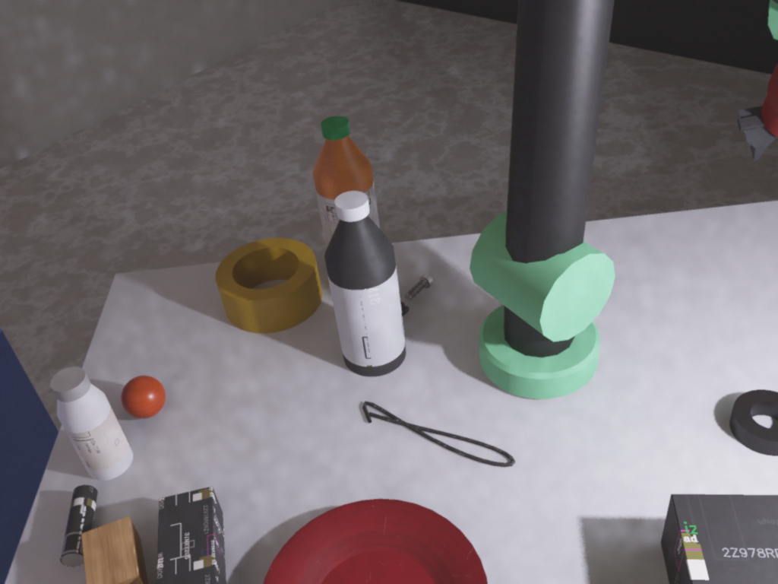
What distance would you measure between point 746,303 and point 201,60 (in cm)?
298.8

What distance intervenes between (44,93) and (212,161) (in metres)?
0.722

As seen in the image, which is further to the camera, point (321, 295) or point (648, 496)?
point (321, 295)

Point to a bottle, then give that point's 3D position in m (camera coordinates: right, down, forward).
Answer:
[365, 290], at (-0.022, -0.002, 0.727)

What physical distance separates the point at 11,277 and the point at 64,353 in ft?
1.483

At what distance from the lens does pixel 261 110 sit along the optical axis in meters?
3.036

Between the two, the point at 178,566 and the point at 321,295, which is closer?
the point at 178,566

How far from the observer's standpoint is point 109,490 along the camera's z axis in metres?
0.722

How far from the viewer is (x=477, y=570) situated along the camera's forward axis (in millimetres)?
601

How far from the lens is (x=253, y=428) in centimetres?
76.2

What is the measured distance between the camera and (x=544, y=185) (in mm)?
634

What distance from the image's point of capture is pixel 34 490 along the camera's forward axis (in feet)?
3.570

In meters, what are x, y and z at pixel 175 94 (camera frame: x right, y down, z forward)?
(-0.881, -0.812, 3.231)

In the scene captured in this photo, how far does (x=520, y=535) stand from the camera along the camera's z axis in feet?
2.111

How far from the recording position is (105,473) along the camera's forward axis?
72.5 centimetres

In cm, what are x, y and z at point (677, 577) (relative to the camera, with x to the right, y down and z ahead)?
(21.0, 20.8, 57.1)

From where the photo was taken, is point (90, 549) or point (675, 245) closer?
point (90, 549)

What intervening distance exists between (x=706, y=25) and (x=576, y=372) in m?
2.614
